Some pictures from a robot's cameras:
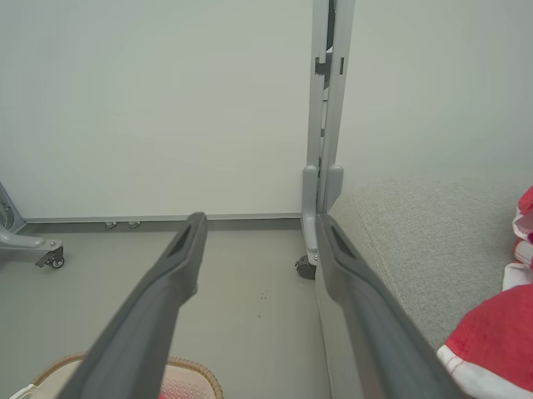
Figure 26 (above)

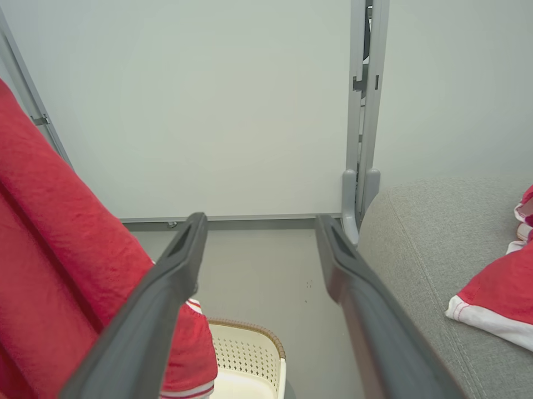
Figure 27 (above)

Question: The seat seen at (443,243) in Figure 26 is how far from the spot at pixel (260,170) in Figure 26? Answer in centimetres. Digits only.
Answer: 51.9

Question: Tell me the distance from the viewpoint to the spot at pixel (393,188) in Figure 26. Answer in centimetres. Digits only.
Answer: 42.4

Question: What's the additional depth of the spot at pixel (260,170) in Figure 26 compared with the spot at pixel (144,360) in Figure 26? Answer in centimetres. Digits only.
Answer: 70.7

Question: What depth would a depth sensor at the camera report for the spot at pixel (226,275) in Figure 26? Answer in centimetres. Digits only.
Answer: 74.0

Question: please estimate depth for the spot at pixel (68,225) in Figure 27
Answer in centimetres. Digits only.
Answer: 17.4

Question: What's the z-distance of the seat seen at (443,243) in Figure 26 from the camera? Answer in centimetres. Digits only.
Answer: 31.0

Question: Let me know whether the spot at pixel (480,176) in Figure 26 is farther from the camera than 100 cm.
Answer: nope

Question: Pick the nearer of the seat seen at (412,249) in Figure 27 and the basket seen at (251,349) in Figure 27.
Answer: seat

